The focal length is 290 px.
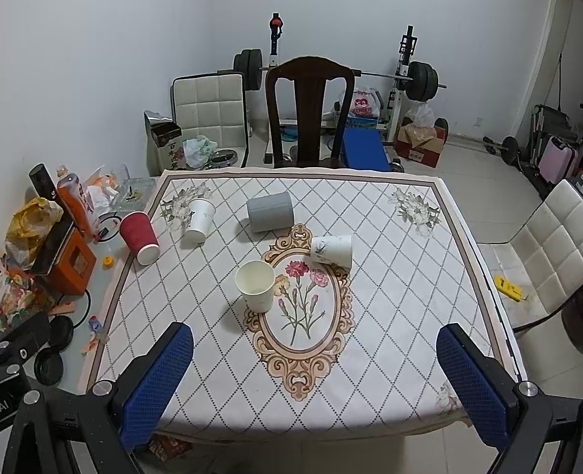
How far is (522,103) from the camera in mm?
2052

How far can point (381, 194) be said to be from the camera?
782mm

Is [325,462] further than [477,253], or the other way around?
[325,462]

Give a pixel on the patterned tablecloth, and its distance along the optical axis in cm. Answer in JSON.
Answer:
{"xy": [387, 347], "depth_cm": 48.9}

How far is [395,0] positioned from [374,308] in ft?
7.408

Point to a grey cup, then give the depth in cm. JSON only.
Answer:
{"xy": [270, 212], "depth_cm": 63.5}

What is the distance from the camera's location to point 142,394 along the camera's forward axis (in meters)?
0.075

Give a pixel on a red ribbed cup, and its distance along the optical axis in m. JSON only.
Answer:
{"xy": [140, 235], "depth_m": 0.594}

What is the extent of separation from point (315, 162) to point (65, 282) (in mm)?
1229

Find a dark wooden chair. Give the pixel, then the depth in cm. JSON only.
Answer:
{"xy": [309, 108], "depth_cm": 128.3}

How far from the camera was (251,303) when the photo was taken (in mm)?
510

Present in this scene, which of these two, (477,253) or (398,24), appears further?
(398,24)

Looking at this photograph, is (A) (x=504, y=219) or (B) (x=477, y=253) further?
(A) (x=504, y=219)

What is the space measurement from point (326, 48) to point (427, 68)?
780 mm

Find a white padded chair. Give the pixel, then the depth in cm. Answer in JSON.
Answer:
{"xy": [563, 241], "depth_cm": 73.2}

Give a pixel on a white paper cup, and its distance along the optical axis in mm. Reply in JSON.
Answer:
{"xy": [256, 284], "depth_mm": 502}

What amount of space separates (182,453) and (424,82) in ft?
7.699

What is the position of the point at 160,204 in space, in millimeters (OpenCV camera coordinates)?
(-364, -90, 757)

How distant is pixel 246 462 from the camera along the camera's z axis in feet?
2.747

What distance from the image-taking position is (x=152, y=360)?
0.287 ft

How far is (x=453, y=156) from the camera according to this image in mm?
2315

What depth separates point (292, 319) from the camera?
53.5 cm

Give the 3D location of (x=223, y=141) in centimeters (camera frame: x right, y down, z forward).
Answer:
(-37.0, -51.3, 149.5)
